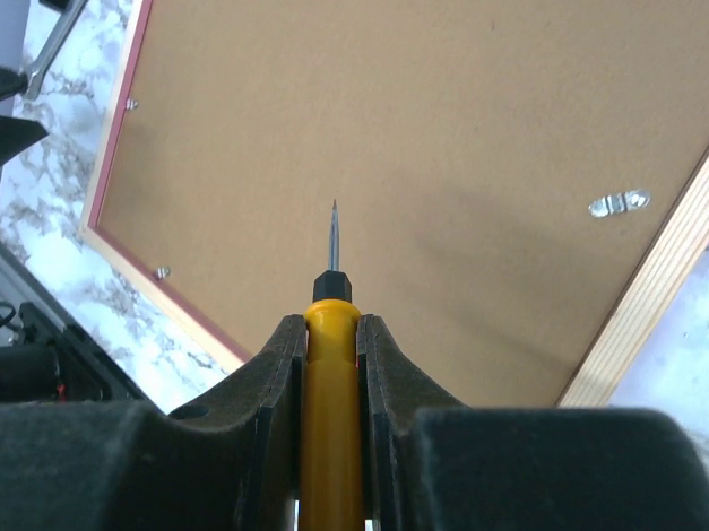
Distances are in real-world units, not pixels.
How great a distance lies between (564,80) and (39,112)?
0.560 metres

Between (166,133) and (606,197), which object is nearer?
(606,197)

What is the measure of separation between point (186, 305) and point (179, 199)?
0.278 ft

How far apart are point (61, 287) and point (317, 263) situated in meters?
0.362

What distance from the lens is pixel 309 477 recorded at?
3.69 inches

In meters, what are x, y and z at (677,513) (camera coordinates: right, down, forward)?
(0.021, 0.016, 0.029)

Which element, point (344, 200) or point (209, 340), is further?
point (209, 340)

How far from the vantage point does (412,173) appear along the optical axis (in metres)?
0.243

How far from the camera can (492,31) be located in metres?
0.219

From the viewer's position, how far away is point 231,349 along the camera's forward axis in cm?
31.8

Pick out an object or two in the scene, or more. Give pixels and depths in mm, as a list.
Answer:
- screwdriver (333, 366): 115 mm

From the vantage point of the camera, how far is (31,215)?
52.2cm

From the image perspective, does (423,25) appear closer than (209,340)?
Yes

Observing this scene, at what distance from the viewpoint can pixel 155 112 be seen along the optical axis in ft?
1.211

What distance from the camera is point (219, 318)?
0.330 metres

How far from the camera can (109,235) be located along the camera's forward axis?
0.411 m

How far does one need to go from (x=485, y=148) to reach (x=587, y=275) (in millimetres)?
77

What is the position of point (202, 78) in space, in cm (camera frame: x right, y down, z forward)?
(-11.5, -14.2, 33.5)
